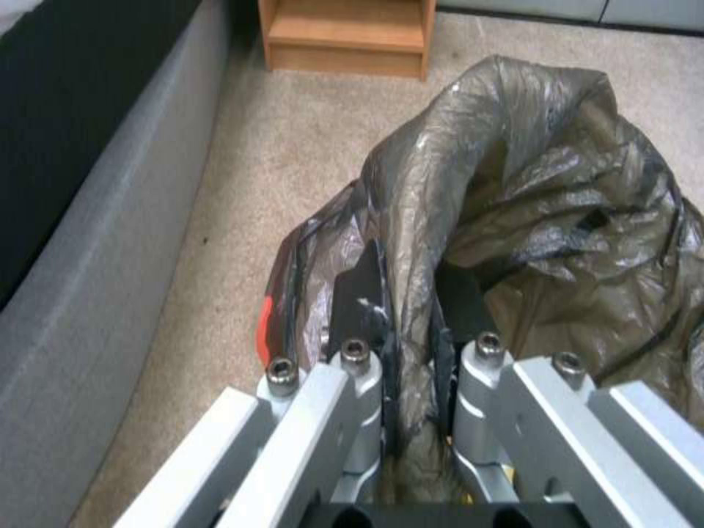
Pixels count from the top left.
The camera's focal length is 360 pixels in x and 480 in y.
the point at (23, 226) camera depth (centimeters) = 32.4
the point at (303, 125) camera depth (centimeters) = 79.0
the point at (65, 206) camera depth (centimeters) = 37.4
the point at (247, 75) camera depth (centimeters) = 87.4
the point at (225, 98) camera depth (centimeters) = 82.7
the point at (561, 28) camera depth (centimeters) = 106.0
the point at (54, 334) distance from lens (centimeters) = 34.8
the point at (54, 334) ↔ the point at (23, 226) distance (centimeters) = 8.1
